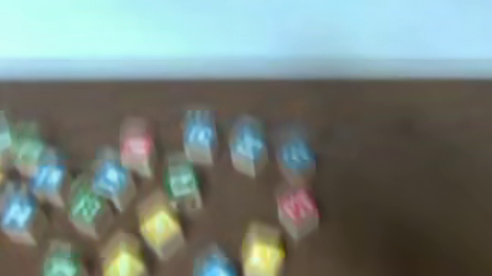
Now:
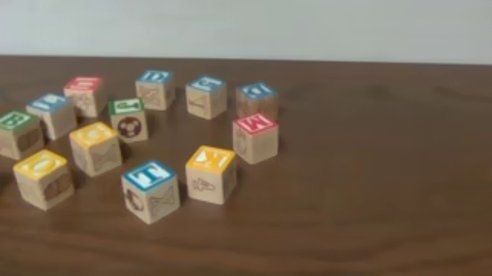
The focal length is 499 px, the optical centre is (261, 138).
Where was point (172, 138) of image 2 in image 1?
[224, 208]
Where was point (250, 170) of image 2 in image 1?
[295, 247]
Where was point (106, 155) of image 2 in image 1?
[172, 242]
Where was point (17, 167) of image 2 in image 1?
[104, 268]
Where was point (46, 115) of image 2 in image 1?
[113, 197]
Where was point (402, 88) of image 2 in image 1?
[430, 120]
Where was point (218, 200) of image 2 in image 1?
out of view
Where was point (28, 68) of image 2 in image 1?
[75, 102]
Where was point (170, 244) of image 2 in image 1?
out of view
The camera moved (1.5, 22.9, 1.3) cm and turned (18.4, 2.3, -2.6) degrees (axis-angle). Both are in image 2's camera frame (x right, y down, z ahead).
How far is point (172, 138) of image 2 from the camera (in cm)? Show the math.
In image 1: (224, 208)
Lens distortion: small
Without the rotation = (224, 208) rotated by (-18.4, -2.3, 2.6) degrees = (191, 384)
Disparity in y = 384 − 138 = 246 px
Pixels from centre = 384 − 138 = 246 px
Depth = (focal length × move down − pixels from centre × move ahead) / disparity = (499 × 22.9 − 246 × 1.3) / 246 = (11427.1 − 319.8) / 246 = 11107.3 / 246 = 45.2 cm
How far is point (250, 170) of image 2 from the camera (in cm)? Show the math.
In image 1: (295, 247)
Lens distortion: small
Without the rotation = (295, 247) rotated by (-18.4, -2.3, 2.6) degrees = (268, 435)
Disparity in y = 435 − 170 = 265 px
Pixels from centre = 435 − 138 = 297 px
Depth = (focal length × move down − pixels from centre × move ahead) / disparity = (499 × 22.9 − 297 × 1.3) / 265 = (11427.1 − 386.1) / 265 = 11041 / 265 = 41.7 cm
